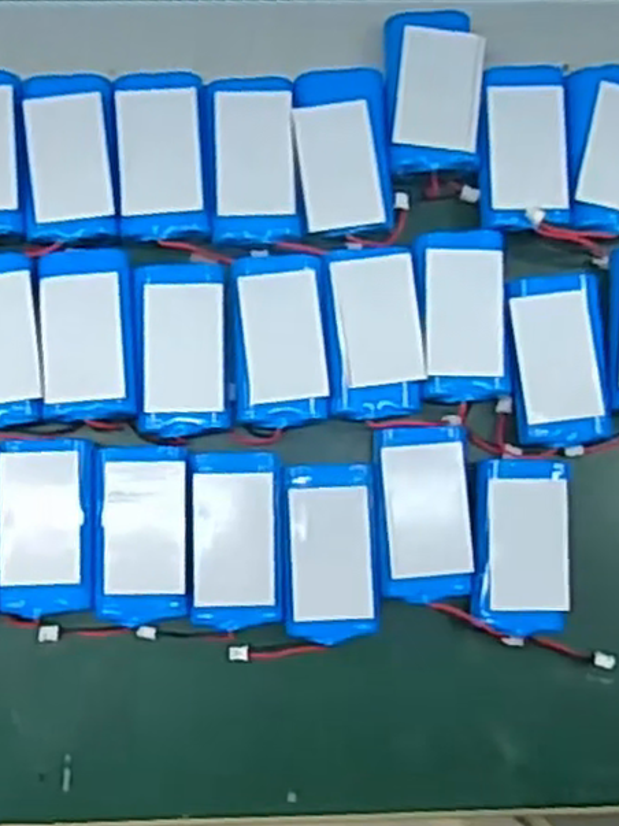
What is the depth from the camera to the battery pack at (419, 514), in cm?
38.3
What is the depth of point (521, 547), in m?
0.38
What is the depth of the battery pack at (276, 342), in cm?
38.5
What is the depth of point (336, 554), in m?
0.37
